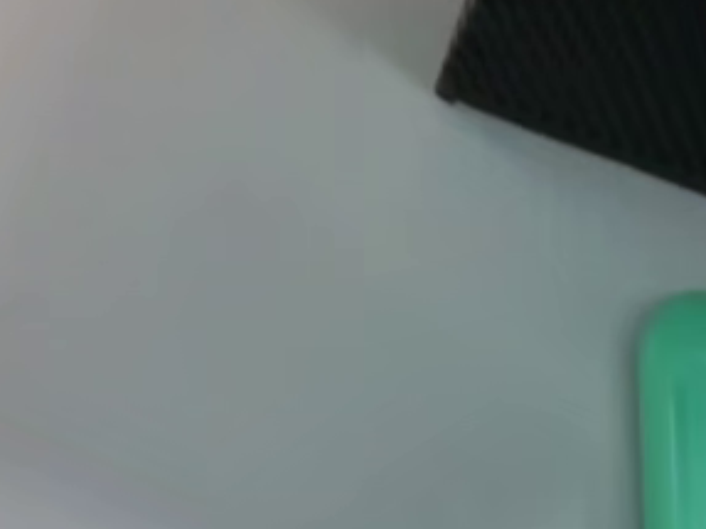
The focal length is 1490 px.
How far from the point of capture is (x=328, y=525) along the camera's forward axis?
193mm

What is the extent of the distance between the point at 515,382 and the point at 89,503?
0.06m

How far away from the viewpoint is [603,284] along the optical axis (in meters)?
0.20

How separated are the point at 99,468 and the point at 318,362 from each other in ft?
0.10

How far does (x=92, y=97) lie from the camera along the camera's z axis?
0.667 ft

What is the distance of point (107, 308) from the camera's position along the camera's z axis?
197 millimetres

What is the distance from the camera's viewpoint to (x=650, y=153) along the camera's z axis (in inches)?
7.93

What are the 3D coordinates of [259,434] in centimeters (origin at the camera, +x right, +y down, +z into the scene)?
(-1.2, 2.2, 19.5)

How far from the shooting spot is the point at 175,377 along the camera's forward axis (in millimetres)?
195

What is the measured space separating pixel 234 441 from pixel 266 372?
10 mm

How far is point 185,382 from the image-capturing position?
0.20 meters

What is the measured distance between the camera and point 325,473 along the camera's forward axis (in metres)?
0.20

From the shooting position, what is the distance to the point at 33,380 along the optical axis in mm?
193

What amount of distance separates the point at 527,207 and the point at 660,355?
0.03 metres

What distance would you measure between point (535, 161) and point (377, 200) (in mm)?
23

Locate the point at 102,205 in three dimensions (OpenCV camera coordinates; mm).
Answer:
(-33, -8, 200)

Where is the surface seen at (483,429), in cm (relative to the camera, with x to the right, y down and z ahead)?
(1.7, 2.2, 19.9)

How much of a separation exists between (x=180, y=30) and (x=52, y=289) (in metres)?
0.04
